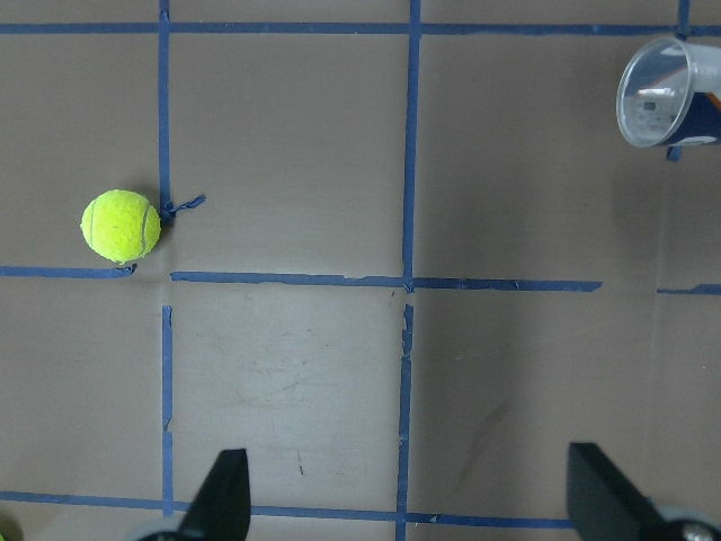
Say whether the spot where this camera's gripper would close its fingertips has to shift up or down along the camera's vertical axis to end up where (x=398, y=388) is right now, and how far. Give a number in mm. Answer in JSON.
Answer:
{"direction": "down", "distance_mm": 60}

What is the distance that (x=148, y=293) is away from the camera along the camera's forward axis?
522 mm

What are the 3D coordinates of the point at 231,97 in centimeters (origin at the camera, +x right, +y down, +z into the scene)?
(-12.9, -16.5, 50.1)

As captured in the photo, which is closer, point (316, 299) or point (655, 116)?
point (655, 116)

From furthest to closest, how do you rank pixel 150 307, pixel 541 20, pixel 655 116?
pixel 150 307 > pixel 541 20 > pixel 655 116

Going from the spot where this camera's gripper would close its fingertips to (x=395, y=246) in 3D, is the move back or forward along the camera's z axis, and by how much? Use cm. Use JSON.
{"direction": "forward", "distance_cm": 34.6}

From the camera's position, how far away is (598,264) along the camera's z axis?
499 millimetres

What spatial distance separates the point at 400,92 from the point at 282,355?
280 mm

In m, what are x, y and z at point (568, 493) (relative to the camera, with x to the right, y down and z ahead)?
(0.057, 0.063, 0.146)

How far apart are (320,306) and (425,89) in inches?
9.08

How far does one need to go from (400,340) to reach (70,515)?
395 millimetres

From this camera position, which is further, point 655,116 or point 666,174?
point 666,174

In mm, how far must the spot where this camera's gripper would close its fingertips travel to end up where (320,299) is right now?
359

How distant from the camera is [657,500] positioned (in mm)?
516

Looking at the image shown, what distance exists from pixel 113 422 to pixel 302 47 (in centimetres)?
42.0

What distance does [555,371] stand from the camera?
510mm

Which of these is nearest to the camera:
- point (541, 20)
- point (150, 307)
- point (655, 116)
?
point (655, 116)

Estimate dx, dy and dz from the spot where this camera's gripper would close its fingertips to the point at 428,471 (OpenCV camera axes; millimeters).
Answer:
(52, 145, 363)

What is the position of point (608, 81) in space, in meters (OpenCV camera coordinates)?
(0.227, -0.175, 0.484)

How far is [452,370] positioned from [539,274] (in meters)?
0.126

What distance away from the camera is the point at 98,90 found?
50.6 cm

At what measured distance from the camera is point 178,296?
521 millimetres

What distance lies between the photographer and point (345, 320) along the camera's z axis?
51.5 cm

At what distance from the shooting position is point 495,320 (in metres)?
0.508

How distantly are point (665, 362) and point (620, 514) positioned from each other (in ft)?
1.495

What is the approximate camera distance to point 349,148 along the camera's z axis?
19.70 inches

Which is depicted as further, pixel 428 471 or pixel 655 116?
pixel 428 471
